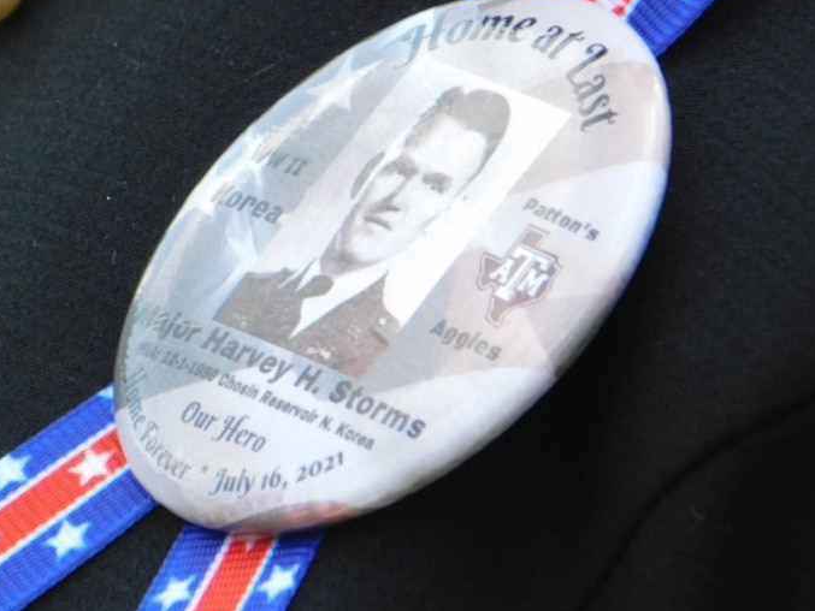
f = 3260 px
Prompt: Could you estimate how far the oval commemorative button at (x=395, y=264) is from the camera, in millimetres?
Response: 302 millimetres

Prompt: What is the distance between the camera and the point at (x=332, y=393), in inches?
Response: 11.8 inches

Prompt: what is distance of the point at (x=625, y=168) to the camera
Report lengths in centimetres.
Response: 29.5 centimetres

